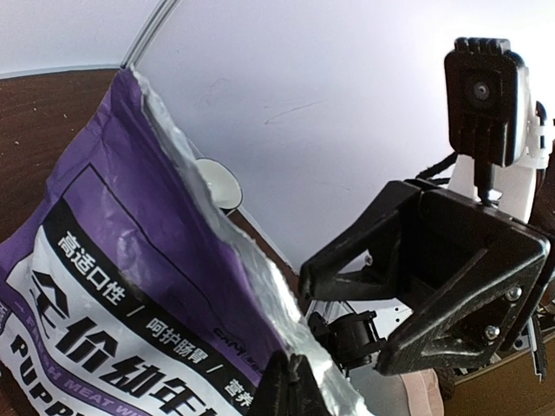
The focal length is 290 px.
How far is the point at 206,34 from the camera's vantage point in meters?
0.53

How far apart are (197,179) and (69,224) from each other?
0.170 ft

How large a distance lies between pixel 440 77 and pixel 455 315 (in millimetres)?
517

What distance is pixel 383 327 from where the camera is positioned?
410 millimetres

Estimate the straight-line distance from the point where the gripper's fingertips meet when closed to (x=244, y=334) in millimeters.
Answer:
20

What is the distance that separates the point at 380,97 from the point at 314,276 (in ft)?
1.57

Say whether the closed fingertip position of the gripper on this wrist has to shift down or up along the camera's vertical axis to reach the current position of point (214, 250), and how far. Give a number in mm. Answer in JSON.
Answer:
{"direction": "up", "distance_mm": 43}

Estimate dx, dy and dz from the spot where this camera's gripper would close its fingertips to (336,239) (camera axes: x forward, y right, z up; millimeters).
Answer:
(26, 20, 44)

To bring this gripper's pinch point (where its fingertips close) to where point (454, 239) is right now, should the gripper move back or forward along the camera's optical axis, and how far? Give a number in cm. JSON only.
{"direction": "forward", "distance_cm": 3.3}

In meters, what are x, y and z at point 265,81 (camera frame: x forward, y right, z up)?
(0.542, -0.038, 0.271)

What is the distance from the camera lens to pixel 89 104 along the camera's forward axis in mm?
442

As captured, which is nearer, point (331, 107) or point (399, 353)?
point (399, 353)

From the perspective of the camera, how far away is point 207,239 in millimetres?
90

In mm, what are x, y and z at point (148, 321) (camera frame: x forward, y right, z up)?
(94, -50, -38)

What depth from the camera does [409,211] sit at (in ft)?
0.45

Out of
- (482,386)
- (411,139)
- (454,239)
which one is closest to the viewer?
(454,239)

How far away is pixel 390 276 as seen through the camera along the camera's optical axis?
14.7 centimetres

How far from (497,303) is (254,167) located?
56.8cm

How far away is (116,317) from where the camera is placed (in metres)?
0.09

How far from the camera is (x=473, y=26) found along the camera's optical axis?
376 mm

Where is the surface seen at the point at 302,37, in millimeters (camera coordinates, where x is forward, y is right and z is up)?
(486, 33, 343)

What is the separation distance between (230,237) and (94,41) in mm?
663

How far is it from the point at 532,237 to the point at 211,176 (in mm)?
482

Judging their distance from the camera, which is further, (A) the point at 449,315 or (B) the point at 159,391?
(B) the point at 159,391

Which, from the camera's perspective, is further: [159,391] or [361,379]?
[361,379]

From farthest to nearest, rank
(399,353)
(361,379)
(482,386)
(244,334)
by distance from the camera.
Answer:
(482,386) → (361,379) → (244,334) → (399,353)

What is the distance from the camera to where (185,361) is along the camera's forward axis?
0.10m
